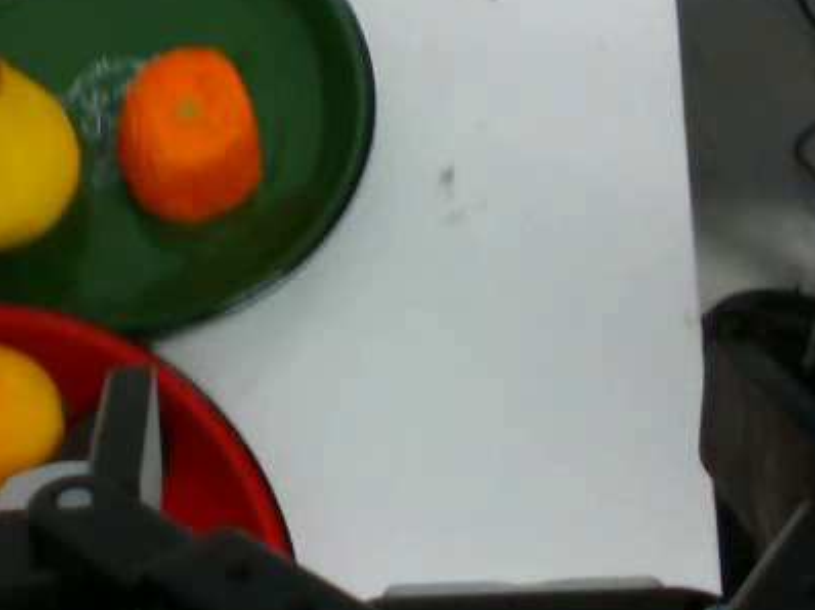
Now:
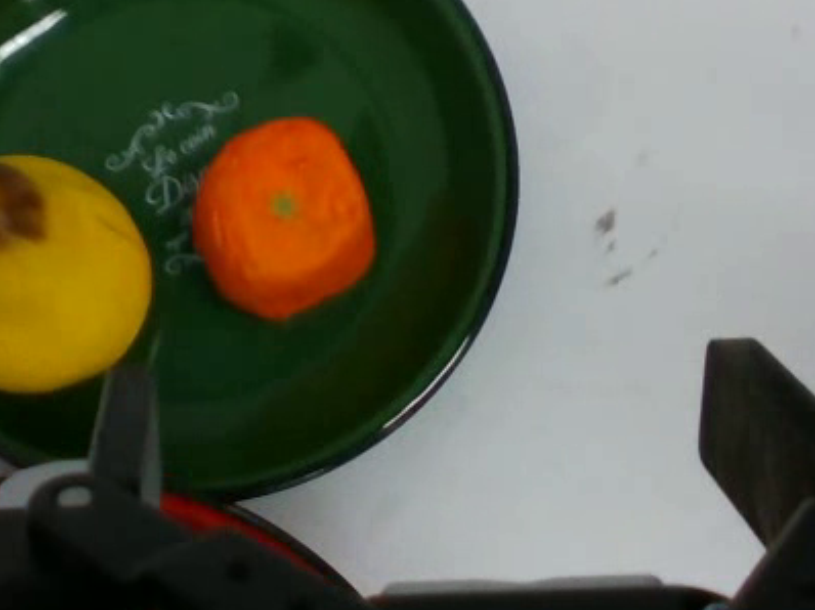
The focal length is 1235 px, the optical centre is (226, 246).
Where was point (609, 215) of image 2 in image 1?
[450, 170]
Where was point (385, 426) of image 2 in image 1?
[257, 293]
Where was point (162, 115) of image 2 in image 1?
[101, 65]
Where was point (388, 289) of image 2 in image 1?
[269, 205]
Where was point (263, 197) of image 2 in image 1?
[173, 102]
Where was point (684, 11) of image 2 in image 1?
[517, 26]
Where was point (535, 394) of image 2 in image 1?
[381, 293]
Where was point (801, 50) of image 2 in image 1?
[605, 60]
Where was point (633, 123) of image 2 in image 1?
[472, 102]
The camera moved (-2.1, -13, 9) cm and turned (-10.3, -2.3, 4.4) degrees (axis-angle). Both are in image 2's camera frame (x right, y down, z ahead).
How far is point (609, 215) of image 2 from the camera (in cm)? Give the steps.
Match in image 1: (450, 170)
Lens distortion: small
With the camera's turn undone = (450, 170) rotated by (10.3, 2.3, -4.4) degrees = (494, -79)
Parallax in y = -79 - 215 = -294 px
Pixels from centre = -79 - 246 = -325 px
Depth = (focal length * move down - pixels from centre * move ahead) / parallax = (1235 * (-13) - (-325) * 9) / (-294) = (-16055 - (-2925)) / (-294) = -13130 / (-294) = 44.7 cm
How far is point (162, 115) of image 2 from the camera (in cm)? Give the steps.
Match in image 1: (101, 65)
Lens distortion: small
With the camera's turn undone = (101, 65) rotated by (10.3, 2.3, -4.4) degrees = (124, -160)
Parallax in y = -160 - 115 = -275 px
Pixels from centre = -160 - 246 = -406 px
Depth = (focal length * move down - pixels from centre * move ahead) / parallax = (1235 * (-13) - (-406) * 9) / (-275) = (-16055 - (-3654)) / (-275) = -12401 / (-275) = 45.1 cm
